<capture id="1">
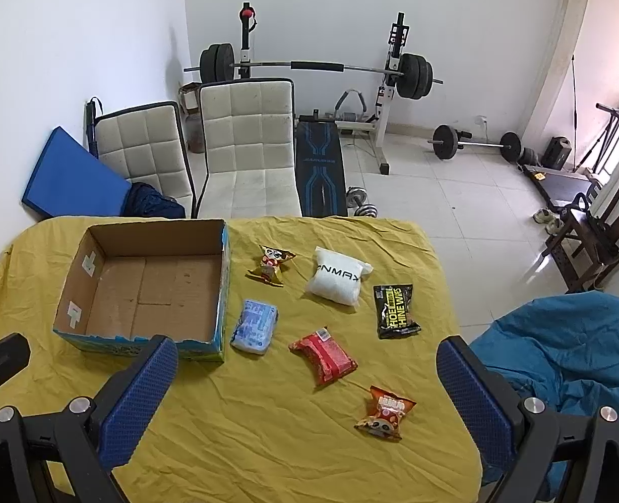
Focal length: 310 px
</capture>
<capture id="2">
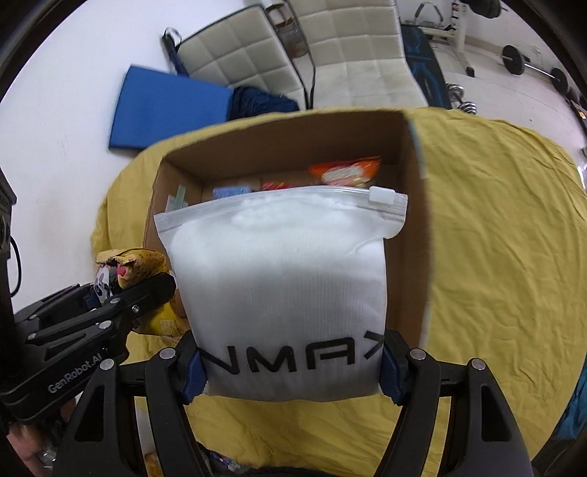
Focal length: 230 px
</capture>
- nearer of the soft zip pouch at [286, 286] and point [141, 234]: soft zip pouch at [286, 286]
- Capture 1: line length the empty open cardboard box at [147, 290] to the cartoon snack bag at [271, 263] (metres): 0.268
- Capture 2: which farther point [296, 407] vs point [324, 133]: point [296, 407]
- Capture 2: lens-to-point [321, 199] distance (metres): 0.090
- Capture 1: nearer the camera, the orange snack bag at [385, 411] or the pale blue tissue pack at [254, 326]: orange snack bag
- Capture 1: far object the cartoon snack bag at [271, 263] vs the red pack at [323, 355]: cartoon snack bag
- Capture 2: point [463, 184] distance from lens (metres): 0.228
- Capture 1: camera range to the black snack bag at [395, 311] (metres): 0.583
